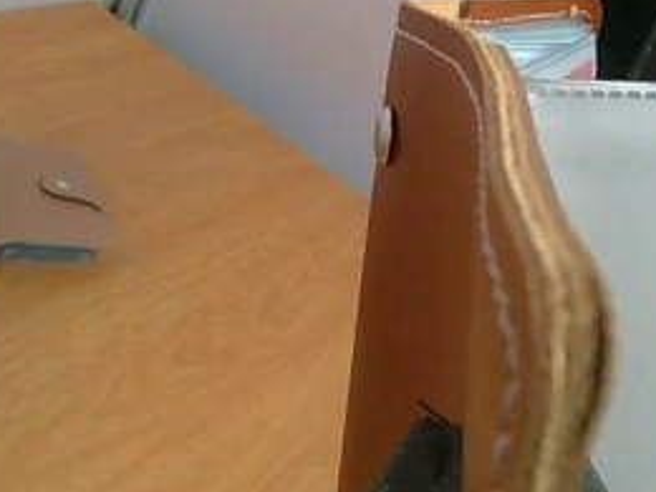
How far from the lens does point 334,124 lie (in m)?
0.910

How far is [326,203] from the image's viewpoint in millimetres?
833

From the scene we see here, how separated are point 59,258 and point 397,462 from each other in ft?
1.922

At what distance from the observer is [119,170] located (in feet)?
2.474

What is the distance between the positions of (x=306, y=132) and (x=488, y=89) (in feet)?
2.776

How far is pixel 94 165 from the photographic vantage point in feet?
2.441

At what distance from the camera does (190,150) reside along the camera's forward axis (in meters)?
0.813

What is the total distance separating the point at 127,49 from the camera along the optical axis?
903 mm

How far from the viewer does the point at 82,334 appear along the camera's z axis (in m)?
0.612

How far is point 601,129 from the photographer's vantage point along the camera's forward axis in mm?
103

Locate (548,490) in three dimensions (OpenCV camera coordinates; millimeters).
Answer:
(14, 16, 65)

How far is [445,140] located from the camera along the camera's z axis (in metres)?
0.100

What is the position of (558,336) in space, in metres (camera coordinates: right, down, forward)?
(0.015, 0.006, 0.063)

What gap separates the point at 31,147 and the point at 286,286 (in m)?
0.196

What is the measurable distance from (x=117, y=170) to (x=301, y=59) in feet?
0.754

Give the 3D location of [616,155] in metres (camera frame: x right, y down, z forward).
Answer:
(0.031, -0.010, 0.103)

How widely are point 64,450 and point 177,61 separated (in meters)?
0.466
